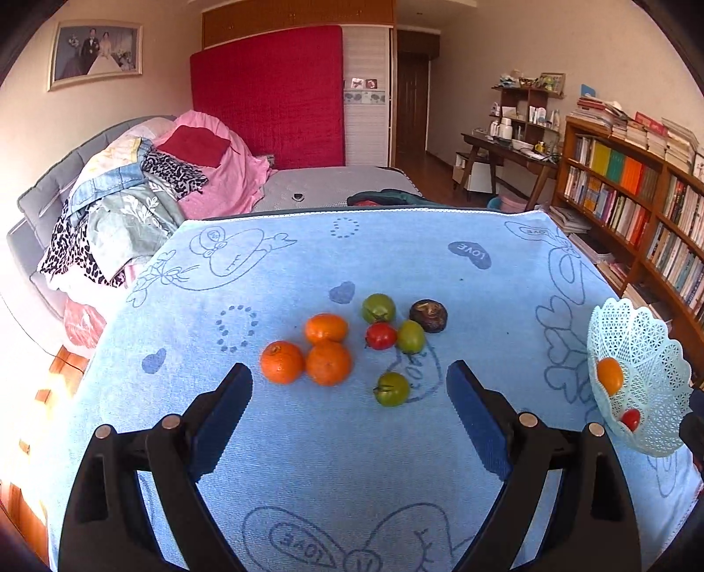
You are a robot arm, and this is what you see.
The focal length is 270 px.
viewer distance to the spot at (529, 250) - 15.3 inches
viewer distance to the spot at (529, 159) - 51.8 inches
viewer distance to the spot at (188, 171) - 41.4 inches
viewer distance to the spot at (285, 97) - 90.8 inches
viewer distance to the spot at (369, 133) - 113.8 inches
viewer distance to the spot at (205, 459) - 2.4 inches
